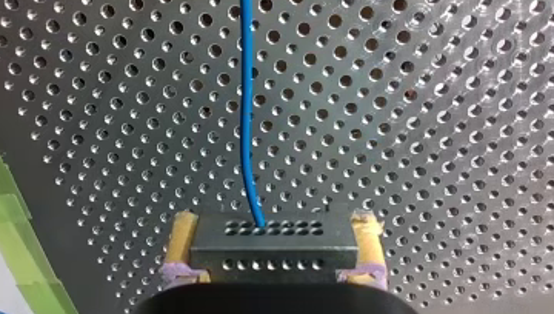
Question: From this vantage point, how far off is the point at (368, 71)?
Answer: 30.9 cm.

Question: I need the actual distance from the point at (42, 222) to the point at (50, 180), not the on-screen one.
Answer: 4.3 cm.

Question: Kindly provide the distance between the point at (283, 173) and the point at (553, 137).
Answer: 18.8 cm.

